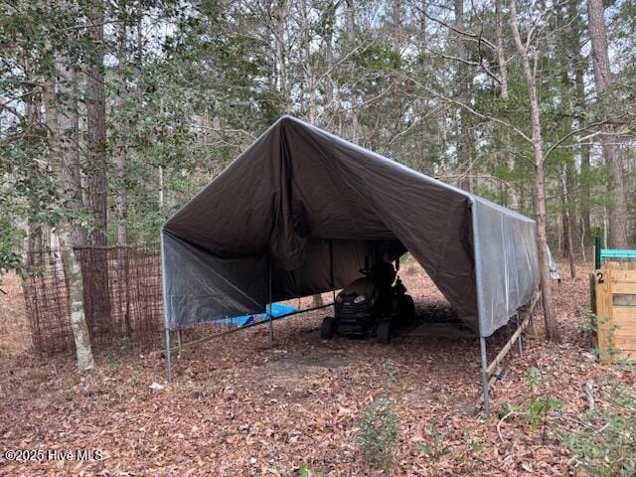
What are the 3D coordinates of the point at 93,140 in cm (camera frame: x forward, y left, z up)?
(704, 349, 153)

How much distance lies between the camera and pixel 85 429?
3838 mm

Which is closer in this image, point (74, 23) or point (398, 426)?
point (398, 426)

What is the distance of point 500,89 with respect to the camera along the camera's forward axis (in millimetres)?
7586

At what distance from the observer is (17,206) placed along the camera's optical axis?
15.2 ft

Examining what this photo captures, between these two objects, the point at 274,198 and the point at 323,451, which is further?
the point at 274,198

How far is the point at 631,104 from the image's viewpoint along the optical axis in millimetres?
5547

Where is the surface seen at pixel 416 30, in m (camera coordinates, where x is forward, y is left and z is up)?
(8.41, -1.84, 3.87)

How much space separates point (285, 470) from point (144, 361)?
11.1 feet

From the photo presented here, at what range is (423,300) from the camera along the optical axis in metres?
11.2

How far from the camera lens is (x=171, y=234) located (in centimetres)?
535

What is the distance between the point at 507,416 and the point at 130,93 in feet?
16.5

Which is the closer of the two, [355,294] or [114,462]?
[114,462]

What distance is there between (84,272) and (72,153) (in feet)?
7.04

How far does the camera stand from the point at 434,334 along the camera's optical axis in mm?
7137

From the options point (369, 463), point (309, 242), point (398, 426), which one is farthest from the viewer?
point (309, 242)

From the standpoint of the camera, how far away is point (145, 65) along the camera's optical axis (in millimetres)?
5223

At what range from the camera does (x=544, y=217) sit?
5852 mm

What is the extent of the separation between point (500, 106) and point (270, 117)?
491 cm

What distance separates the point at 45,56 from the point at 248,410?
4088 millimetres

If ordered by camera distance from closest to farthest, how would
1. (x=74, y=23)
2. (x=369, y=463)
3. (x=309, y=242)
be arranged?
1. (x=369, y=463)
2. (x=74, y=23)
3. (x=309, y=242)

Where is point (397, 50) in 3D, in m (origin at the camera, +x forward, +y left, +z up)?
(8.30, -1.47, 3.46)

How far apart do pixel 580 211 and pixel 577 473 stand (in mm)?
11899
